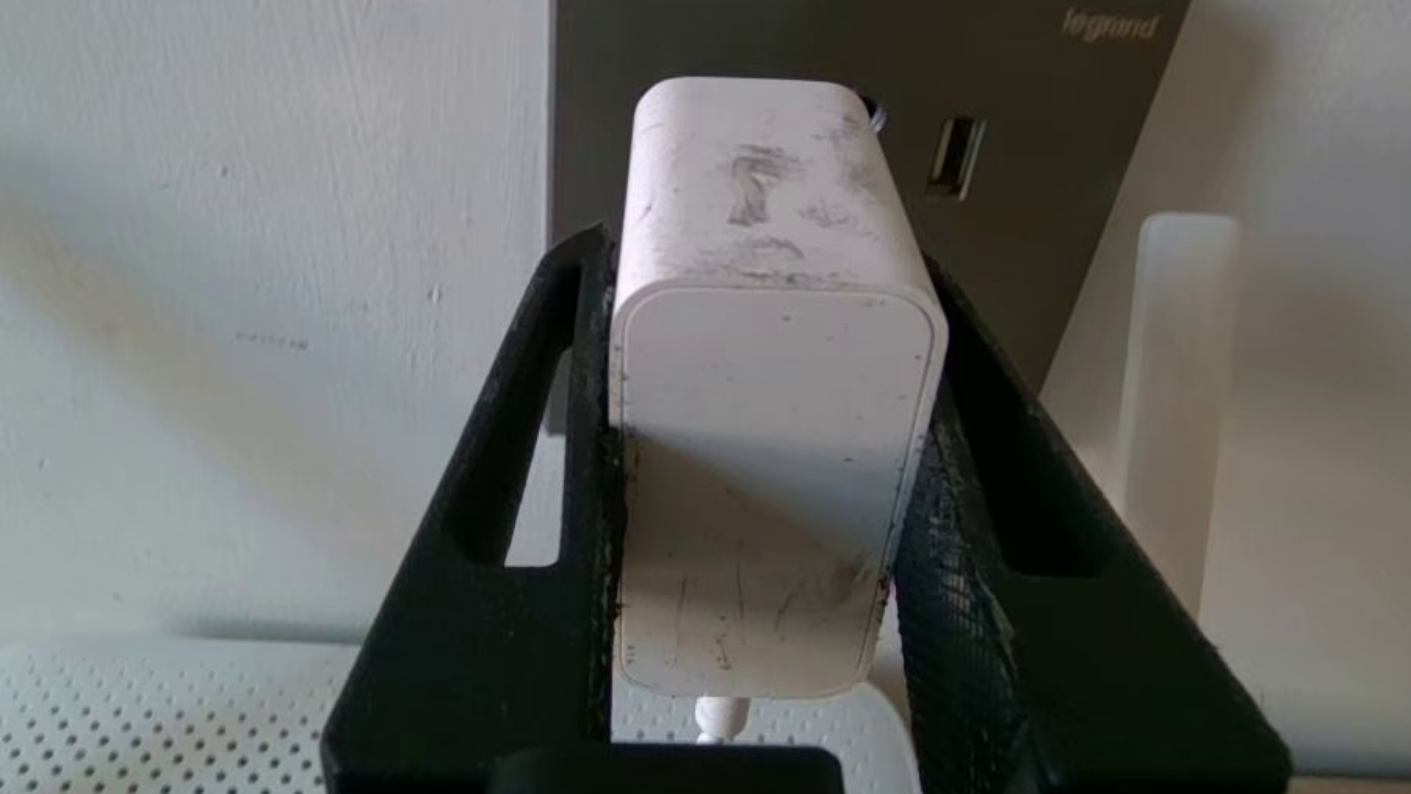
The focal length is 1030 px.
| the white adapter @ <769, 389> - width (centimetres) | 3.1 |
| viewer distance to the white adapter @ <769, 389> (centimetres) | 9.6 |
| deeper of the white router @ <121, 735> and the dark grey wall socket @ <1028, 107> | white router |
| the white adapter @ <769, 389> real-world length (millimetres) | 74 |
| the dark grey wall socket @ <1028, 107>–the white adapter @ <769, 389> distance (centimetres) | 8.1 |
